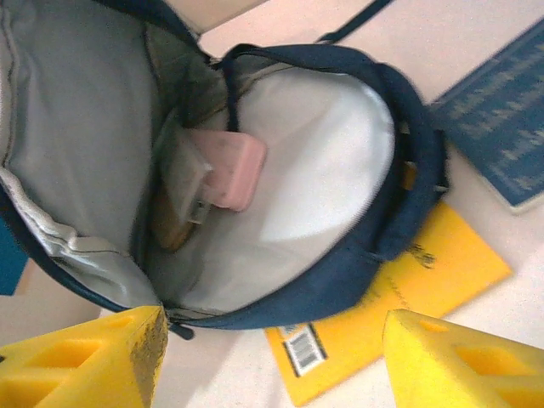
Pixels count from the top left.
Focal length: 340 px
Input: Hey, can you tell whether the gripper is left or right of the blue book at (501, 144) in this picture?
Options: right | left
Output: left
Input: The blue book at (501, 144) is the target. Which way does the pink block at (230, 170) have to move in the image to reach it, right or left?
Options: right | left
Output: right
Input: Moving the gripper 30 cm ahead, are its fingertips left short of the blue book at (501, 144)?
Options: No | Yes
Output: No
